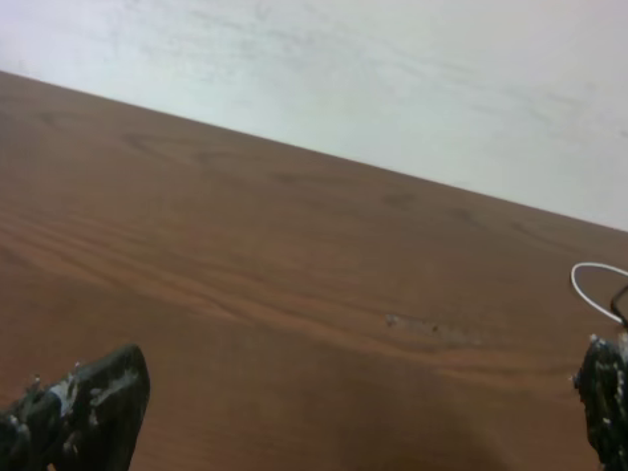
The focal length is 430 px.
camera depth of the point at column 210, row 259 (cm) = 39
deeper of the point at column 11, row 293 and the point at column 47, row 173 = point at column 47, row 173
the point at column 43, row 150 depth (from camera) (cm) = 50
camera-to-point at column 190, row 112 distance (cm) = 64
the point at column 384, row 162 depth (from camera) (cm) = 61
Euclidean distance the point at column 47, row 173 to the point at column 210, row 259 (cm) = 21
